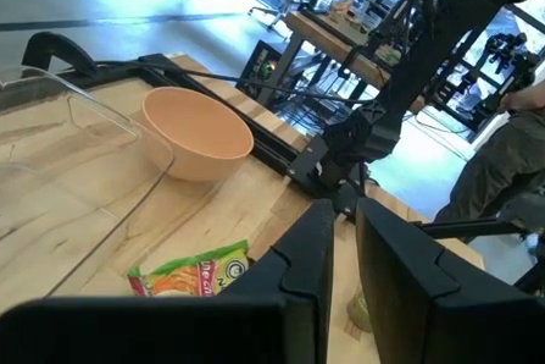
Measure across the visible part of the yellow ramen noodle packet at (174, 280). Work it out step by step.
Actual span ≈ 10.4 cm
Edges: (134, 291), (246, 263)
Apparent span = √((246 − 134)² + (291 − 263)²) = 115 px
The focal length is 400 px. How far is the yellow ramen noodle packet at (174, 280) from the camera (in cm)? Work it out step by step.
Depth = focal length × actual span / apparent span = 400 × 10.4 / 115 = 36.2 cm
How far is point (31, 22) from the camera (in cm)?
223.2
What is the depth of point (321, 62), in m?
2.959
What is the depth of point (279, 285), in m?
0.061
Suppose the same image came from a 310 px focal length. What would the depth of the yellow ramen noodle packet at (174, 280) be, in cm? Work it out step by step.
Depth = focal length × actual span / apparent span = 310 × 10.4 / 115 = 28.0 cm
